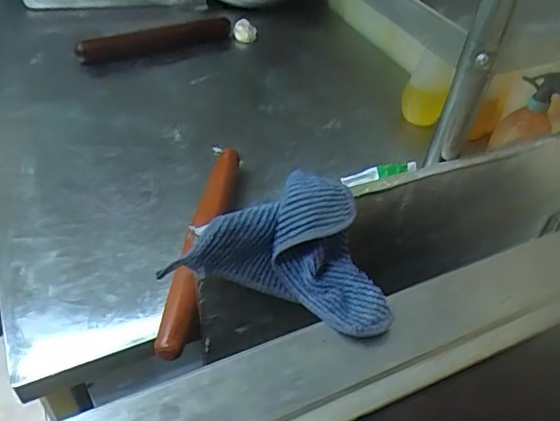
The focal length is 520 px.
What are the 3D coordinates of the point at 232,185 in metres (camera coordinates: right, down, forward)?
(-0.073, -0.039, 0.791)

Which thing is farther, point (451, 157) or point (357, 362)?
point (451, 157)

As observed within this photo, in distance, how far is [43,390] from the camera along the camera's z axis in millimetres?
563

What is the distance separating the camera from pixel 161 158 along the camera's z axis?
853 mm

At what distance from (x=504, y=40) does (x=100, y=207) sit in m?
0.547

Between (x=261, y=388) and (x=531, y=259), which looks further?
(x=531, y=259)

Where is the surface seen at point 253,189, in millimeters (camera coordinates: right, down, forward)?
(-41, -32, 793)

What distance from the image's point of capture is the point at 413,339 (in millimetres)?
507

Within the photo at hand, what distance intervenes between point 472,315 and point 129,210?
1.535ft

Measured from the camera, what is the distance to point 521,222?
73.4cm

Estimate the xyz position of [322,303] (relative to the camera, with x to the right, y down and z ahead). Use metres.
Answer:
(0.044, 0.096, 0.533)

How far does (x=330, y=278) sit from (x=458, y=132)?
224 millimetres

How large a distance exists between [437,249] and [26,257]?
53.2 cm

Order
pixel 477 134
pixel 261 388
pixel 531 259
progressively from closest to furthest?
pixel 261 388, pixel 531 259, pixel 477 134

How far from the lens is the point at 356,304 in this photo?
0.526 meters

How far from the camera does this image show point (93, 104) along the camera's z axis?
968 millimetres

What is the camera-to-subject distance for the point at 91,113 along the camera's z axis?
0.965 meters

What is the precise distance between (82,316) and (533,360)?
0.483 metres

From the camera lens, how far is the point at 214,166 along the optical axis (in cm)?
78.9

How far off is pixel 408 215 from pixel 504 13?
0.235 m

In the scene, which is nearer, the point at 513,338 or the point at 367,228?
the point at 513,338

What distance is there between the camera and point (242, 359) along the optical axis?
1.605 feet

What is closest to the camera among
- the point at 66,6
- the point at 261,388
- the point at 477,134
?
the point at 261,388
